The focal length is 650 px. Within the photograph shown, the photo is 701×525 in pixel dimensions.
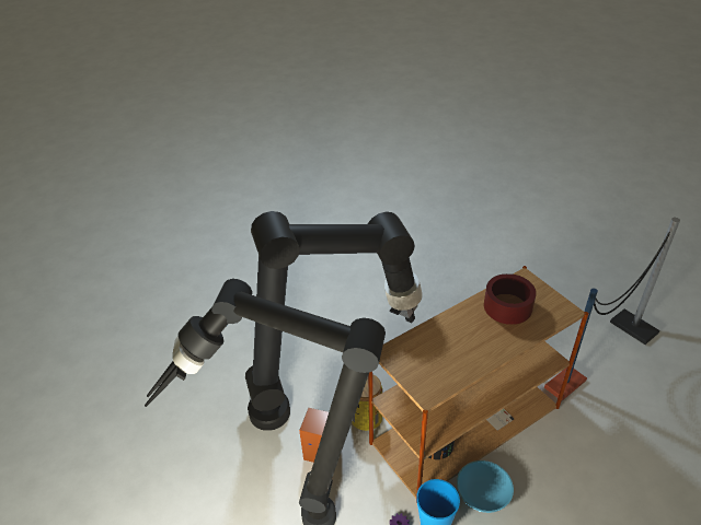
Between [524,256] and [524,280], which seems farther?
[524,256]

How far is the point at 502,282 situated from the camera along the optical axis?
1.347 metres

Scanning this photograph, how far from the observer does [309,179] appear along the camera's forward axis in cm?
227.1

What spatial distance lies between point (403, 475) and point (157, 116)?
1865 mm

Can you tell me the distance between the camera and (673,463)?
142.4 cm

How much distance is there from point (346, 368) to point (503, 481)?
611mm

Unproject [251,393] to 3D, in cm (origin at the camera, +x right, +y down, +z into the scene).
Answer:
(-22.1, 29.2, 144.2)

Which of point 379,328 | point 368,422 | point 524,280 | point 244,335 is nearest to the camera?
point 379,328

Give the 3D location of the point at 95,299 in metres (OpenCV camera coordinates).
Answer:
(-0.735, 0.106, 1.857)

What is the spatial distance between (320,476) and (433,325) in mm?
367

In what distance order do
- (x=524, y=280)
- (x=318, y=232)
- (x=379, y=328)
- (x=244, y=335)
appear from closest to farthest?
(x=379, y=328)
(x=318, y=232)
(x=524, y=280)
(x=244, y=335)

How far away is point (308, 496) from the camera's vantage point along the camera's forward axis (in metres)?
1.245

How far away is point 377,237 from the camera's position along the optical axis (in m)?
1.270

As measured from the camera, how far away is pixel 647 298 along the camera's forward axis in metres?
1.628

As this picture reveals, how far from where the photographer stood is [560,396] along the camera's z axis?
150.3 cm

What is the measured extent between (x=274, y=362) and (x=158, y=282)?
66.7 cm

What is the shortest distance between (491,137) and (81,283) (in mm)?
1525

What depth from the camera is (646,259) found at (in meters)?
1.912

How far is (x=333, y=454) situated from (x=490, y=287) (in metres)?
0.462

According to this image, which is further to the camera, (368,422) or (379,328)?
(368,422)

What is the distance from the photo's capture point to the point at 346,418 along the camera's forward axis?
105.4 centimetres

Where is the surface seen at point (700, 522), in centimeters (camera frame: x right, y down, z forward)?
(70.8, 52.6, 132.5)
